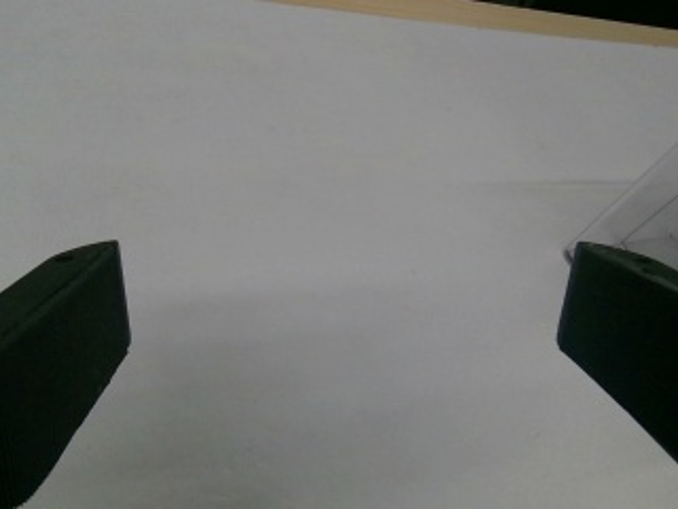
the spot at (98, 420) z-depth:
14.2 cm
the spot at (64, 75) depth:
22.6 cm
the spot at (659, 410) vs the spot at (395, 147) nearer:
the spot at (659, 410)
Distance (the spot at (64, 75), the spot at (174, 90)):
5.4 cm
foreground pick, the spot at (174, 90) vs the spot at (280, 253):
the spot at (280, 253)
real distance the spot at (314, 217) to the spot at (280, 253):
2.8 cm
